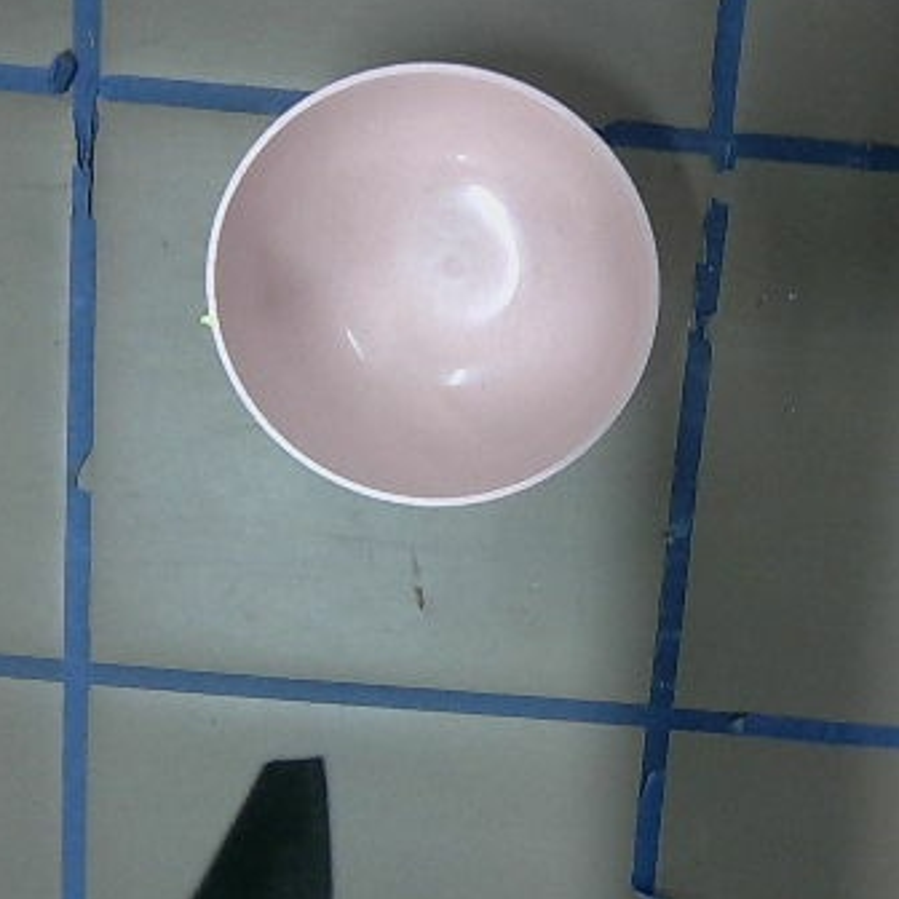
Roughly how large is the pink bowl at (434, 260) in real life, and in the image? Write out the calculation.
Physical size ≈ 14.9 cm
Edge pixels: (207, 284), (656, 284)
Apparent size = 656 - 207 = 449 px
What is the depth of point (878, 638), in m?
0.508
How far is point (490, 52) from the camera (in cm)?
46.1
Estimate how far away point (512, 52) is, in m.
0.461
